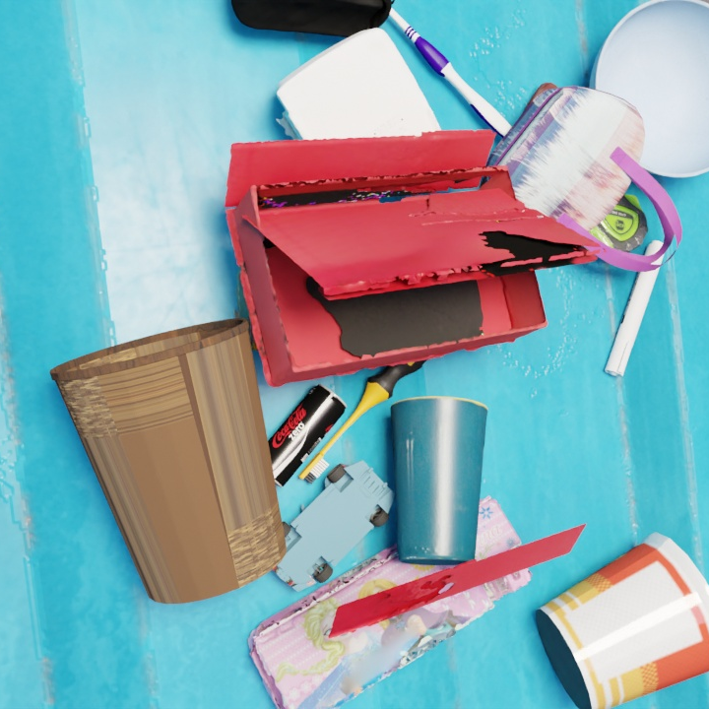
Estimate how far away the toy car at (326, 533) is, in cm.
71.0
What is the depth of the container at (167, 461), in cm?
62.7
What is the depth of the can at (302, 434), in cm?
70.0
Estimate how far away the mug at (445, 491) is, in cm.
70.4
